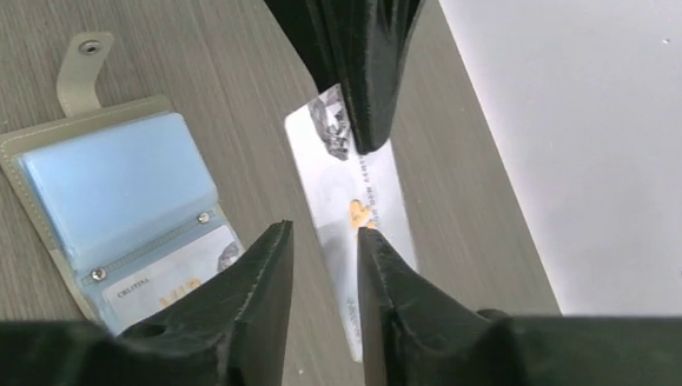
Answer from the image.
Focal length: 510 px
Depth-wise, pixel (64, 172) exceeds pixel (266, 346) by 14 cm.
Depth-wise, pixel (641, 14) exceeds pixel (128, 30) by 32 cm.
Depth-wise, pixel (434, 53) exceeds pixel (77, 161) by 42 cm.
The camera is separated from pixel (391, 271) by 10 cm.
